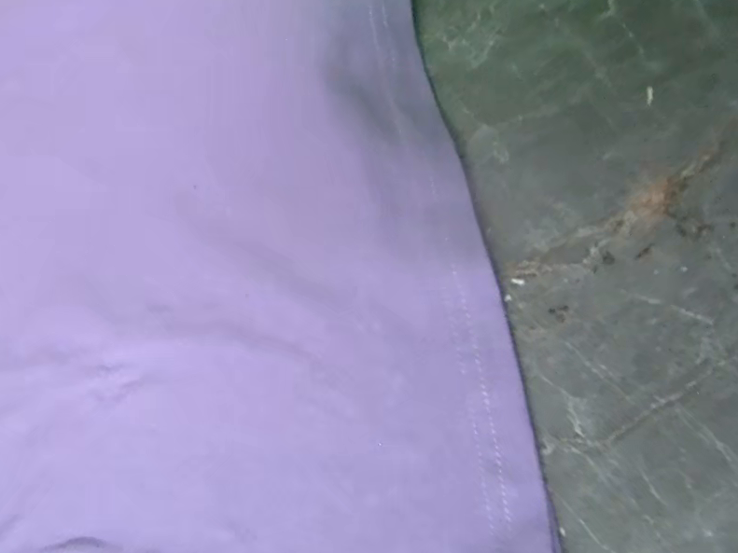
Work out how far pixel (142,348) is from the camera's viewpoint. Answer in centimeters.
Its depth is about 32.2 cm.

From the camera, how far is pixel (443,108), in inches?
It's roughly 11.8 in from the lens.

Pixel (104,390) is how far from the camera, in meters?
Looks like 0.324 m.

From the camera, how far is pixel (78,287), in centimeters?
Close to 33.8 cm.

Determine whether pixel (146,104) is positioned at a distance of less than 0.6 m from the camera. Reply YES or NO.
YES

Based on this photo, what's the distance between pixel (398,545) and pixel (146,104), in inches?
Roughly 9.8 in in a straight line.

